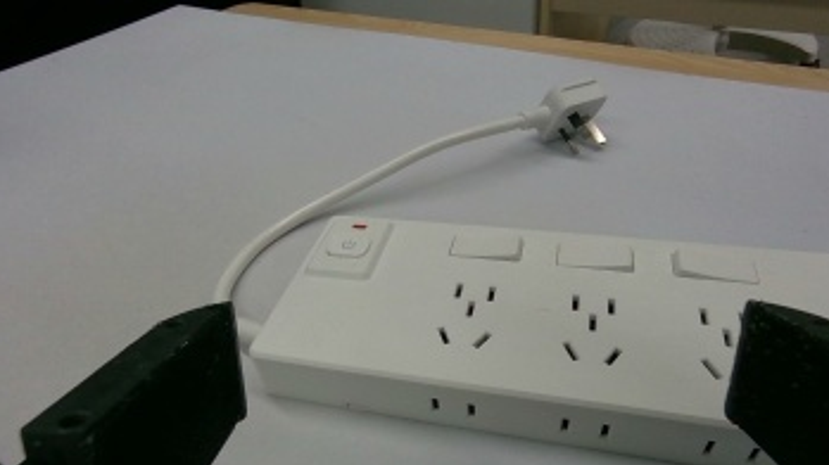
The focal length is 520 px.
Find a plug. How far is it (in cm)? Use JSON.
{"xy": [576, 100], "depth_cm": 29.5}
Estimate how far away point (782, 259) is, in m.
0.198
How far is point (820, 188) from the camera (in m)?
0.269
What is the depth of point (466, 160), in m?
0.317
